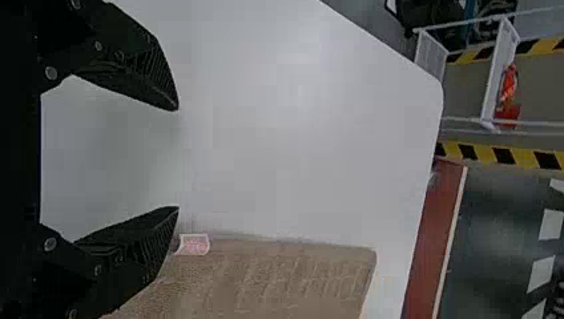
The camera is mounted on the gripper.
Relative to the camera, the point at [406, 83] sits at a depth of 15.7 in.
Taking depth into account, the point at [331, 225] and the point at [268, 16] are 9.3 in apart.
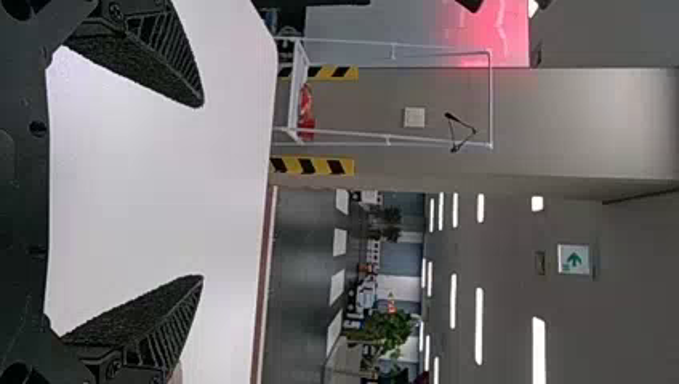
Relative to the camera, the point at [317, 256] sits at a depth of 207.5 in.
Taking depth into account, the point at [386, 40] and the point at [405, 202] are 322.6 in apart.
